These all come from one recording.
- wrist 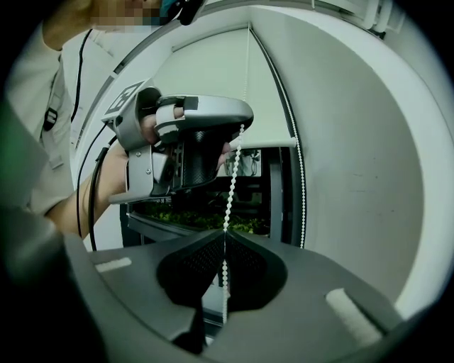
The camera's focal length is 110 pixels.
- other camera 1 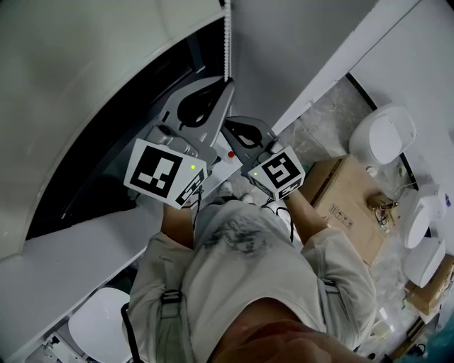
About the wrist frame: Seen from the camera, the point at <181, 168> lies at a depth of 12.1 centimetres.
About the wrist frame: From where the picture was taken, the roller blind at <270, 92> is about 24.2 centimetres away.
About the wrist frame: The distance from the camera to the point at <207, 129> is 11.0 centimetres.
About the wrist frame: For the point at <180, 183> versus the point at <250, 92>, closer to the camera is the point at <180, 183>.
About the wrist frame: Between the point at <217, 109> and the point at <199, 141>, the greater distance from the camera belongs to the point at <199, 141>.
